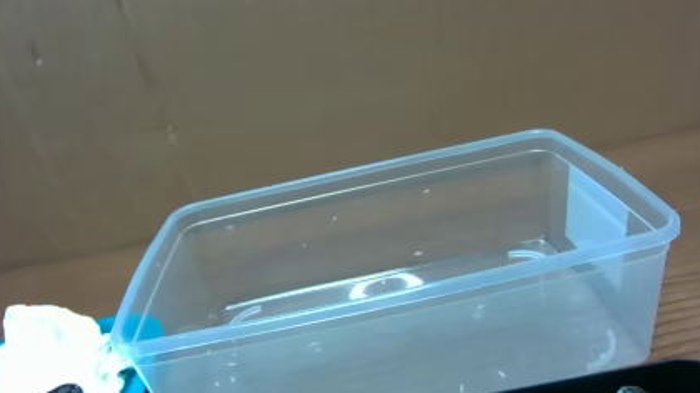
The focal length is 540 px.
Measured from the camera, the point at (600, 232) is 14.6 in away.
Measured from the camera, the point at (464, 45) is 22.5 in away.
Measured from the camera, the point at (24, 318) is 15.9 in away.
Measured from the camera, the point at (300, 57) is 22.4 in away.
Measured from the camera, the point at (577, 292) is 11.2 in away.
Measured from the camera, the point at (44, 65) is 21.9 in away.
